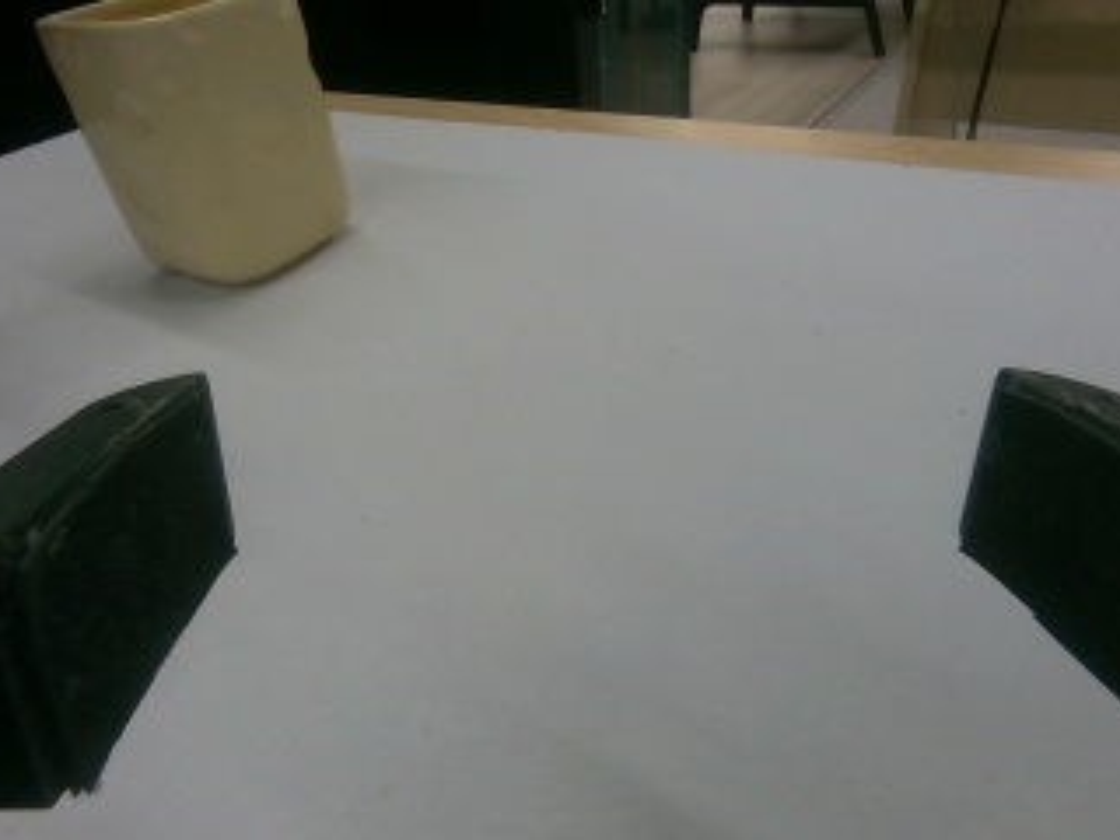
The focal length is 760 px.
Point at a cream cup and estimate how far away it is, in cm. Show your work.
Location: (201, 134)
Edges: (98, 164), (323, 99)
Apparent size = sqrt((323 - 98)^2 + (164 - 99)^2) = 234 px
True size ≈ 10.0 cm
Depth = focal length * true size / apparent size = 760 * 10.0 / 234 = 32.5 cm
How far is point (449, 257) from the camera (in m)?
0.35
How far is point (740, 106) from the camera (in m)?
2.70
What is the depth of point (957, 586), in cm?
17.4
